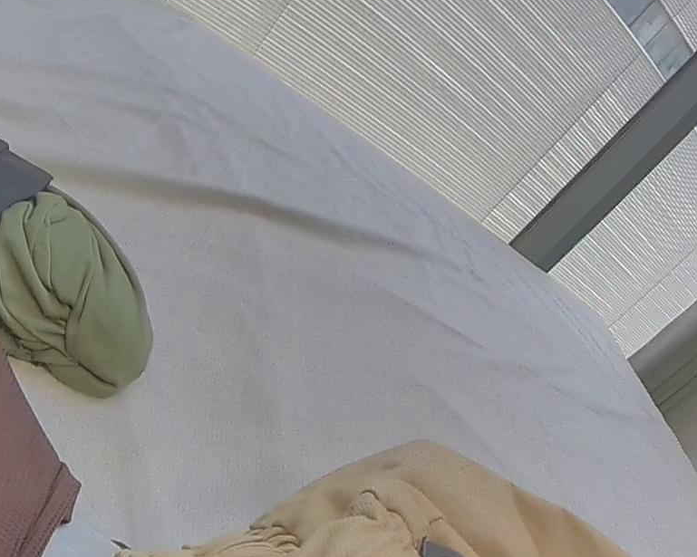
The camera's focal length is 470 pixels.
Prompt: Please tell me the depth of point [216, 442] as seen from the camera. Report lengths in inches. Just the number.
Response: 10.9

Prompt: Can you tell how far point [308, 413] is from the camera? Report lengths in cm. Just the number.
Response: 34.5

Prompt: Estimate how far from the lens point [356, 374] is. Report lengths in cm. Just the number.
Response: 41.7

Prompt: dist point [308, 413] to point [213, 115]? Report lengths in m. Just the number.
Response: 0.461

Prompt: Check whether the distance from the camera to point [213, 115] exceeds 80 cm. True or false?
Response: False.

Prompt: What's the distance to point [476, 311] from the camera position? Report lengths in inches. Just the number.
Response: 29.2

